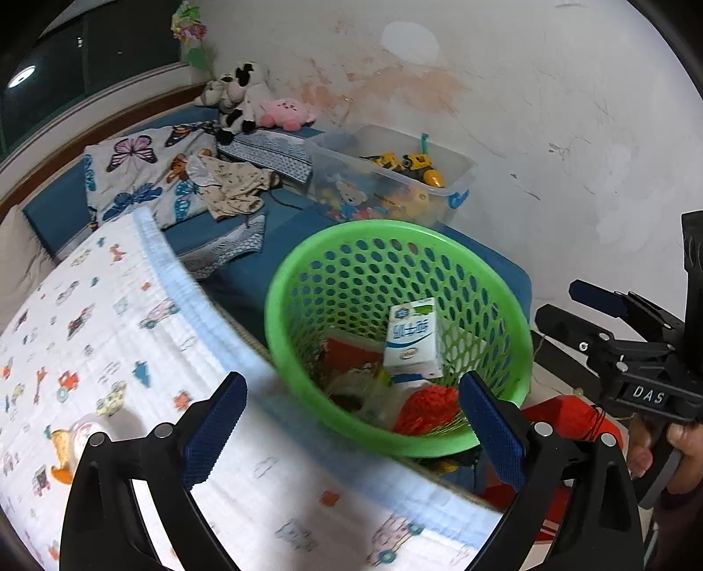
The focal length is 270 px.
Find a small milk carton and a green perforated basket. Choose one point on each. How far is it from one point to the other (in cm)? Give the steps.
Small milk carton: at (413, 352), depth ~ 30.4 cm
Green perforated basket: at (345, 276), depth ~ 35.7 cm
Gap across the image ~ 12.1 cm
Depth gap = 35.7 - 30.4 = 5.3 cm
Straight-line distance = sqrt(gap across the image**2 + depth gap**2) = sqrt(12.1**2 + 5.3**2) = 13.2 cm
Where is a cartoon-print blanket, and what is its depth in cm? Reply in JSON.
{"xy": [154, 340], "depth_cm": 20.9}
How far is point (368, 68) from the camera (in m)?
0.658
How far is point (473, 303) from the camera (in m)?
0.326
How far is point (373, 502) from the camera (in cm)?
14.8
